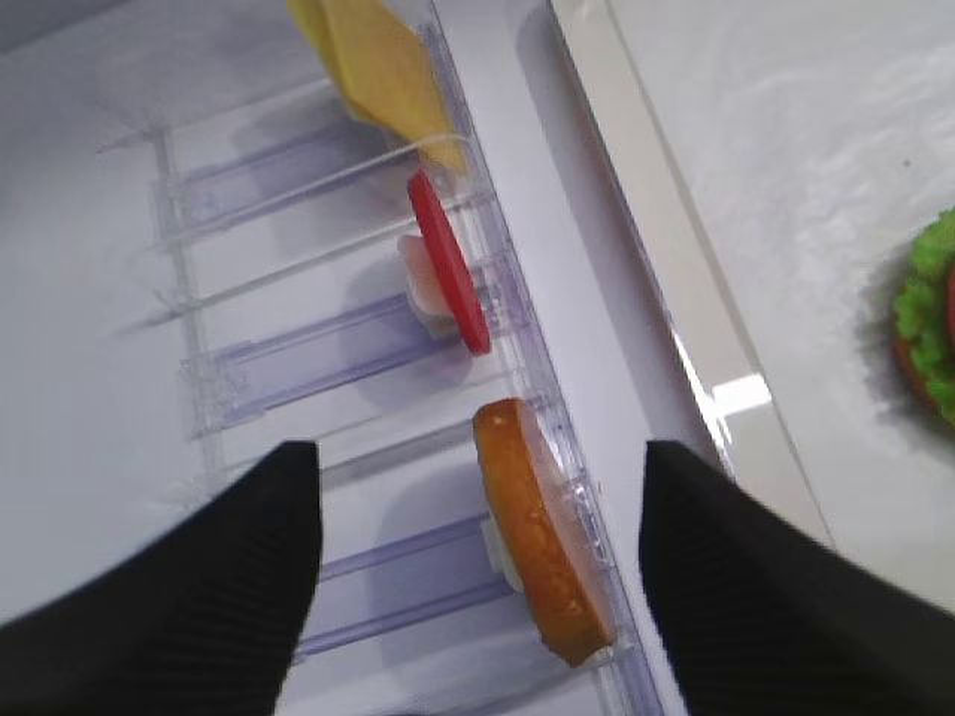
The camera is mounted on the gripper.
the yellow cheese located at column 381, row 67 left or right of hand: left
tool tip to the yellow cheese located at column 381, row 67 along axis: 25 centimeters
